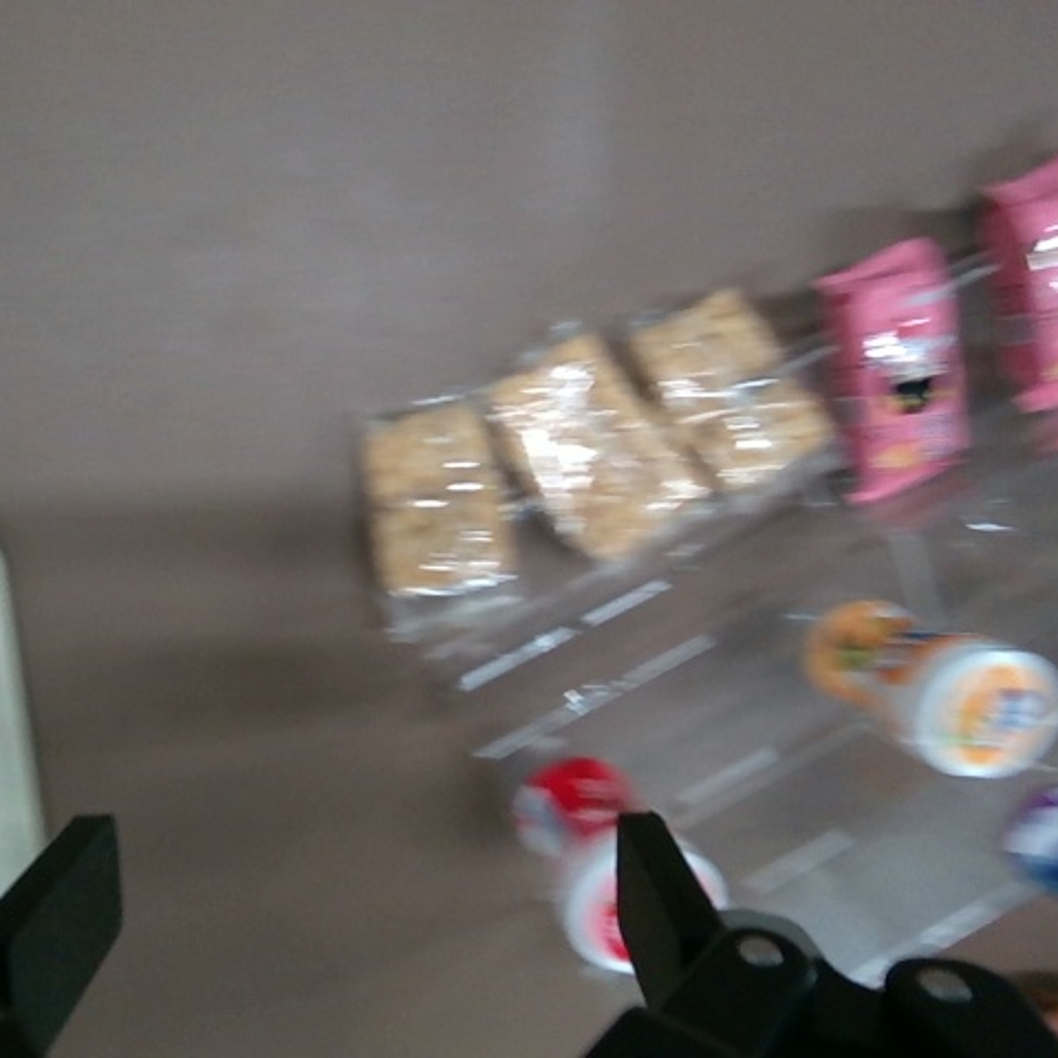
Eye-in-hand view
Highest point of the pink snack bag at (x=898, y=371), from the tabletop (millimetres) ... 68
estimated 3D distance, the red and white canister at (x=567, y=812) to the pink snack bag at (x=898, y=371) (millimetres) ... 269
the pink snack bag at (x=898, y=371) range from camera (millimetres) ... 417
